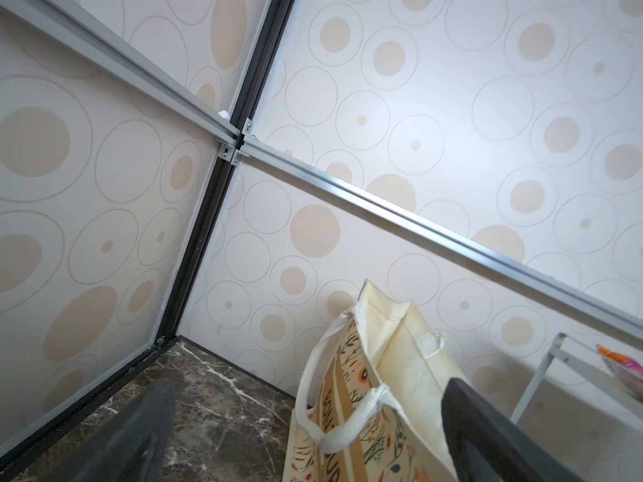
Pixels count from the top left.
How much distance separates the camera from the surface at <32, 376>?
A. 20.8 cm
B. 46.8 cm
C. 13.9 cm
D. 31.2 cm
D
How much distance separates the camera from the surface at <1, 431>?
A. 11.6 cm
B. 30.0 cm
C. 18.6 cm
B
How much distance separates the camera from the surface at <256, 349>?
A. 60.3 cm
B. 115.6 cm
A
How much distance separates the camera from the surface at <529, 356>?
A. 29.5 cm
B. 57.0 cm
B
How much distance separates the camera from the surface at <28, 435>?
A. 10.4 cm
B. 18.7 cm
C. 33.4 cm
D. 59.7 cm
C
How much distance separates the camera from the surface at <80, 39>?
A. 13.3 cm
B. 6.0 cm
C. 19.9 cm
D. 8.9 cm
C
